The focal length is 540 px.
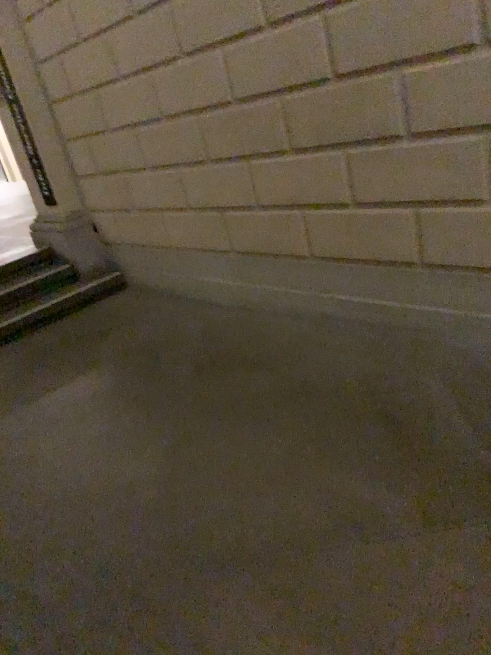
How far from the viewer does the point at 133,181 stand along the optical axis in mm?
3818

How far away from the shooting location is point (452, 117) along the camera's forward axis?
205 cm

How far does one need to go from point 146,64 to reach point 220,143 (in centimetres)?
69

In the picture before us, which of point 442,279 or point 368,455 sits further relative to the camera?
point 442,279

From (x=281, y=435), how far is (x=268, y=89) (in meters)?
1.63

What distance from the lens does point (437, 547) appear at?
4.93 feet

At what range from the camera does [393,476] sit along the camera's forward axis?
1.79 m

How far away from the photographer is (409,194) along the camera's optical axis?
7.63 feet

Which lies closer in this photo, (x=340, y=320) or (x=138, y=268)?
(x=340, y=320)

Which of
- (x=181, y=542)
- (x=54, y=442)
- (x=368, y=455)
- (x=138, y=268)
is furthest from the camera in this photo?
(x=138, y=268)

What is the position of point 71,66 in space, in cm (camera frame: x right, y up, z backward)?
(-118, 173, -371)

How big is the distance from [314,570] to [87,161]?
3509 mm

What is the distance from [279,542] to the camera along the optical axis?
1641 millimetres

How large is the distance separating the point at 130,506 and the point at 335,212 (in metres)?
1.64

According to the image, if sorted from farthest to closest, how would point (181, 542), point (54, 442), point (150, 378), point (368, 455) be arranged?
1. point (150, 378)
2. point (54, 442)
3. point (368, 455)
4. point (181, 542)

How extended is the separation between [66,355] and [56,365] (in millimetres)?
127

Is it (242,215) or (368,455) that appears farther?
(242,215)

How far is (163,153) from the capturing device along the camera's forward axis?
3.42 meters

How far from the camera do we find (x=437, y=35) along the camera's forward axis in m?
1.96

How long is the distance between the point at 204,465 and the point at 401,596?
35.1 inches

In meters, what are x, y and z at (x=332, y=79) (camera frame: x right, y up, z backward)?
(0.38, 1.04, -2.33)

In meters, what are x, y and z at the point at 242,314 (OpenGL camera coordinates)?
(-0.01, 0.03, -3.33)

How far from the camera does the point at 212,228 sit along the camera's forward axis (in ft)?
11.2
